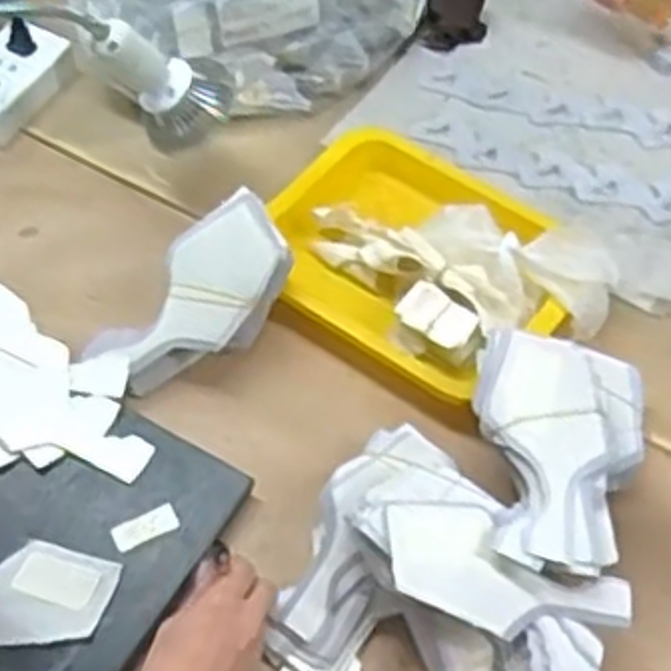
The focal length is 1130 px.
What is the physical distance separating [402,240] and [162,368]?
0.703ft

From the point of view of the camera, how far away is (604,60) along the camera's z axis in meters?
1.070

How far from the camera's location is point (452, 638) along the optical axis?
734 millimetres

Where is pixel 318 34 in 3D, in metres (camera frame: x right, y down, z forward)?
(-0.015, -0.270, 1.023)

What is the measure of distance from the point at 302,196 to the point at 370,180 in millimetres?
67

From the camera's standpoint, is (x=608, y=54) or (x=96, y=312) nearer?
(x=96, y=312)

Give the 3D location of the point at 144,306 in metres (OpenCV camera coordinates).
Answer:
(-0.158, -0.024, 0.938)

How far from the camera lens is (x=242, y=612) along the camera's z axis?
2.333 feet

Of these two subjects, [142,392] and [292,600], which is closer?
[292,600]

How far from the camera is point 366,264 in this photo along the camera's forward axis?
36.30 inches

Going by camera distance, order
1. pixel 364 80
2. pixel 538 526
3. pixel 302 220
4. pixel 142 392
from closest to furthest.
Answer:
pixel 538 526
pixel 142 392
pixel 302 220
pixel 364 80

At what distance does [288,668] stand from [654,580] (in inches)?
10.37

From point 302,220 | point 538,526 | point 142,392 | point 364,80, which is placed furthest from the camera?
point 364,80

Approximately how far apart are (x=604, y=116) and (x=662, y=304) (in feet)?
0.667

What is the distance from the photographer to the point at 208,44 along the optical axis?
1.054 meters

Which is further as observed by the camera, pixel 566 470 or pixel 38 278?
pixel 38 278

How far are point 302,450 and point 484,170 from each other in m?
0.317

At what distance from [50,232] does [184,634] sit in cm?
41.3

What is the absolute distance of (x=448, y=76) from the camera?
3.510 feet

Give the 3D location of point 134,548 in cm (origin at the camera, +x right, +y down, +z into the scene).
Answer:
(-14.2, 15.0, 79.8)

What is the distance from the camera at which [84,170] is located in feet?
3.327

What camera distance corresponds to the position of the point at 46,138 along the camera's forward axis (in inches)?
40.52

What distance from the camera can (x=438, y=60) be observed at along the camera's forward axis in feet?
3.550
